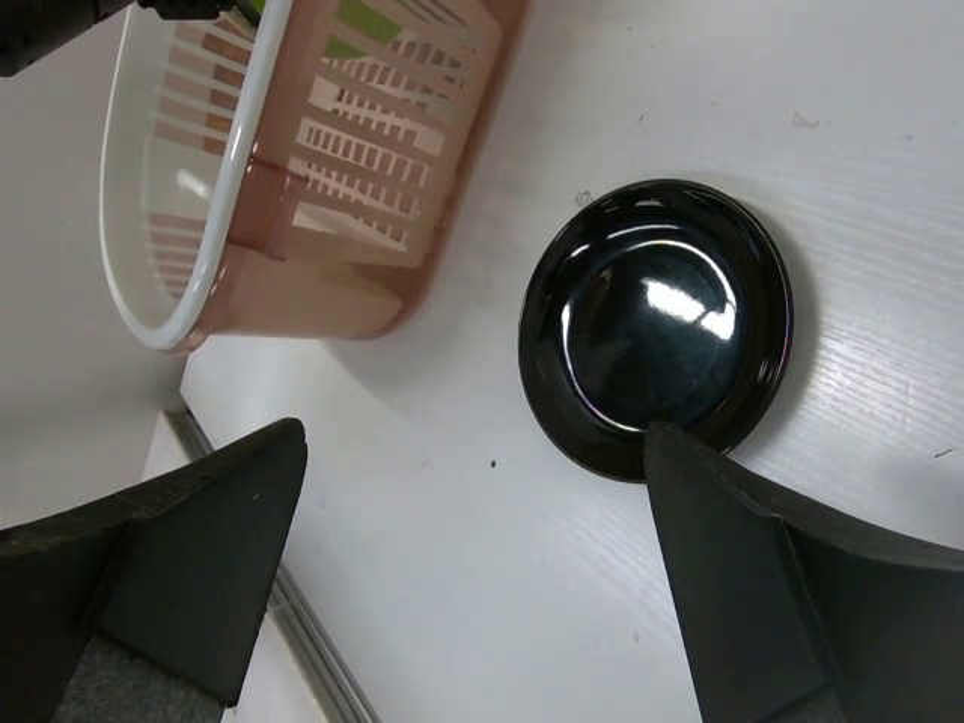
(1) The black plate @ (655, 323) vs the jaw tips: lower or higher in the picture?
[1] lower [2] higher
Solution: [2]
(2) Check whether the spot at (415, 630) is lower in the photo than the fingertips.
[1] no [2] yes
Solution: [2]
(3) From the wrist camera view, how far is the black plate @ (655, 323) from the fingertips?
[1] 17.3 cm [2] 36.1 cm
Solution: [1]
